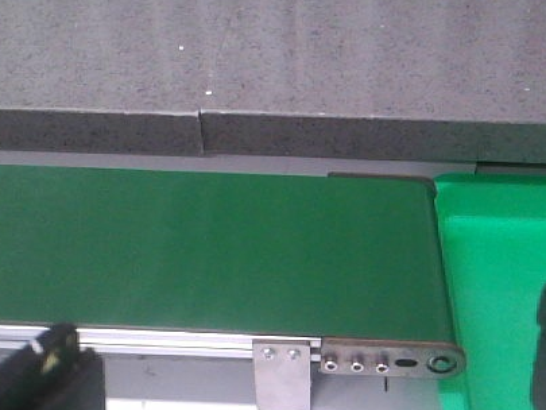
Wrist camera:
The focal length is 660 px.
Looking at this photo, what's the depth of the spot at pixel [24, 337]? 39.9 cm
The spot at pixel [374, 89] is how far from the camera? 54.4 cm
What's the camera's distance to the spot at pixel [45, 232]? 45.4 cm
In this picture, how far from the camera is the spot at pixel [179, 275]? 42.1 cm
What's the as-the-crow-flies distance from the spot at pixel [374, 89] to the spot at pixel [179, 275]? 23.4 cm
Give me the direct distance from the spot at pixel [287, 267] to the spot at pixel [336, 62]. 23.3 cm
